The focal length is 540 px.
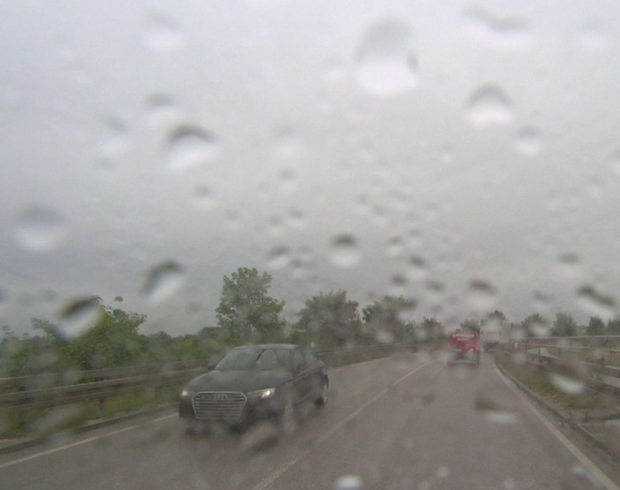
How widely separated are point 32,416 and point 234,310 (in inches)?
790

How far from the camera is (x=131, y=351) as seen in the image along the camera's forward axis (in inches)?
729

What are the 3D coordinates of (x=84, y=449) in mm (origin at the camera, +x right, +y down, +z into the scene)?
(-3122, 2906, 8292)

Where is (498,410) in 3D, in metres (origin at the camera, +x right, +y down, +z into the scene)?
(3.96, 3.39, 10.56)

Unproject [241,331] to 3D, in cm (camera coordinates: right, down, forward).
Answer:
(-336, 449, 2946)

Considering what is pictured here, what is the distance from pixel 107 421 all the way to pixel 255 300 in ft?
66.9

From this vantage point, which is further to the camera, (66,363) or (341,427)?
(66,363)

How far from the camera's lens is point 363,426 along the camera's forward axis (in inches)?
365

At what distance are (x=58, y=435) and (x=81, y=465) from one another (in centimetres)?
210

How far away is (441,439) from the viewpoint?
305 inches

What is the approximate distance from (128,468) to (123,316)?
13240 mm

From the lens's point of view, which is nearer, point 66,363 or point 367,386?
point 66,363

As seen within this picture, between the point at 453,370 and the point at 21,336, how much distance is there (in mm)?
17362

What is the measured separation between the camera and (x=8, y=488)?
6270 millimetres

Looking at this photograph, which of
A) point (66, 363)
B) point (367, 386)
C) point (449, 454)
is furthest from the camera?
point (367, 386)

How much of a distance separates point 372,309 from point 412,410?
155 feet

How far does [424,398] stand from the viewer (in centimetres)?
1311

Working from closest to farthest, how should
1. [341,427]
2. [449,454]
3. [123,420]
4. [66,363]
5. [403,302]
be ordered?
1. [449,454]
2. [341,427]
3. [123,420]
4. [66,363]
5. [403,302]

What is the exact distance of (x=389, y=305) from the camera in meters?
56.9

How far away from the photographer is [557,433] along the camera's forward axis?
25.3 ft

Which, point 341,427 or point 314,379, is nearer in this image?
point 341,427

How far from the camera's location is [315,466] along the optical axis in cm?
644

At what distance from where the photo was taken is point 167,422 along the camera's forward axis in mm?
10532
